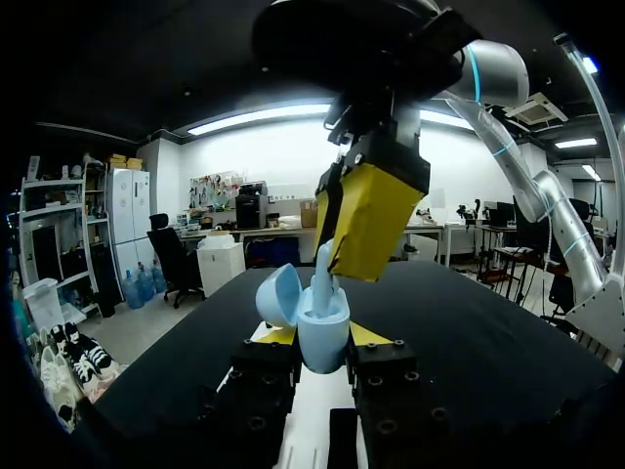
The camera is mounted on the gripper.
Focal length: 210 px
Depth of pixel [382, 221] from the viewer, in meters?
Roughly 0.06 m.

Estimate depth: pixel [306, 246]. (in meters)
Roughly 3.15 m.

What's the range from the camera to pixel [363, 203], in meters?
Roughly 0.06 m.

